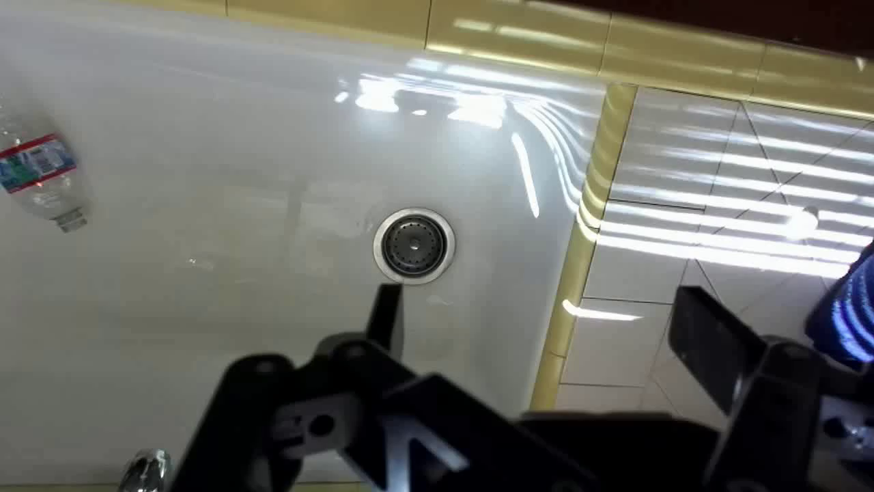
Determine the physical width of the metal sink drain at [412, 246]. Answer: approx. 112 millimetres
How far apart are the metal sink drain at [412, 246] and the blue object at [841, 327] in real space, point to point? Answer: approx. 508 millimetres
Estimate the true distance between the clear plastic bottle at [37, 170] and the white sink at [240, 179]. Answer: approx. 216 millimetres
